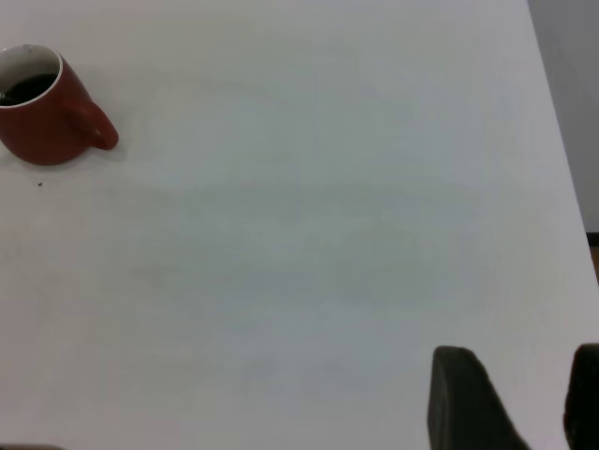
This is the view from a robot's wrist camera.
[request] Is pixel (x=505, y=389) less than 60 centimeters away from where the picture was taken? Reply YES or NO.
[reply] YES
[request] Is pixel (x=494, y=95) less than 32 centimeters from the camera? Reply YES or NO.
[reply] NO
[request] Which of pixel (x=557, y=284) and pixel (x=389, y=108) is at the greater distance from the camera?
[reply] pixel (x=389, y=108)
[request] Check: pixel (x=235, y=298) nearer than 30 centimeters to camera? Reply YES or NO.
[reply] NO
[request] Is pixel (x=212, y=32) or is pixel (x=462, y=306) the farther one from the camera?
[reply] pixel (x=212, y=32)
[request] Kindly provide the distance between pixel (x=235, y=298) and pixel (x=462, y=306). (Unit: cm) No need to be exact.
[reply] 20 centimeters
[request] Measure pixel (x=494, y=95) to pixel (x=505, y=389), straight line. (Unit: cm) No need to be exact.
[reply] 32 centimeters
